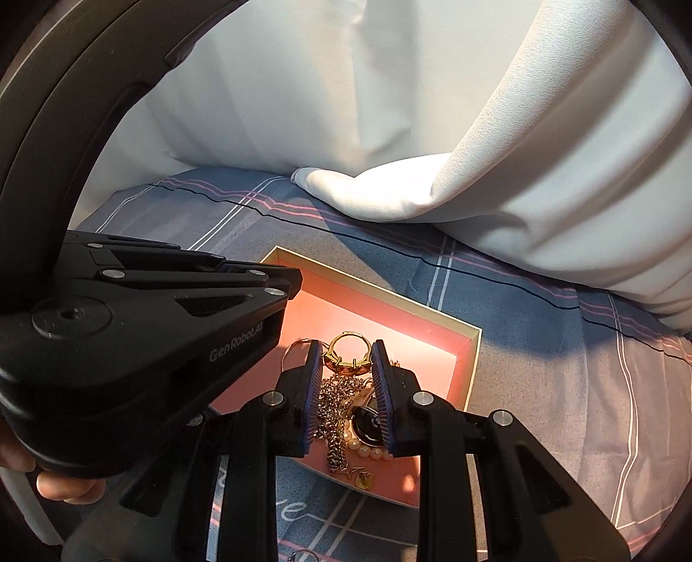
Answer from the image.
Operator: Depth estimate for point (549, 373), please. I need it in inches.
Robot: 7.9 in.
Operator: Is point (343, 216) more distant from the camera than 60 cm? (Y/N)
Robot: N.
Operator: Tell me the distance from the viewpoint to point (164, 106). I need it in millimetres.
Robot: 312 mm.
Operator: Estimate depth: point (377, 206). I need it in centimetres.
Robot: 23.2 cm.
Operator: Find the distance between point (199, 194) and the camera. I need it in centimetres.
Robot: 41.6 cm.
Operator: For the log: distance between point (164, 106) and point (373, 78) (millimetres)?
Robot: 360 mm.
